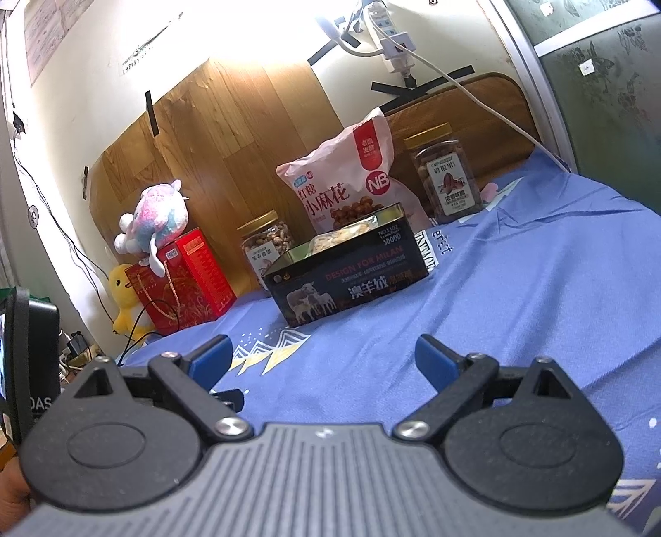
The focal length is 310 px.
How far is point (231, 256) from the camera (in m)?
0.733
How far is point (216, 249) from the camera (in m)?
0.738
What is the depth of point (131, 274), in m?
0.654
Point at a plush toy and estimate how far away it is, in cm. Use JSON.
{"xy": [159, 219], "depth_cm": 58.2}
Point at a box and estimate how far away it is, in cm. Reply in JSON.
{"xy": [379, 262], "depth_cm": 37.4}
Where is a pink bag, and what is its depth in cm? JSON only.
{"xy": [343, 181], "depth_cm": 55.2}
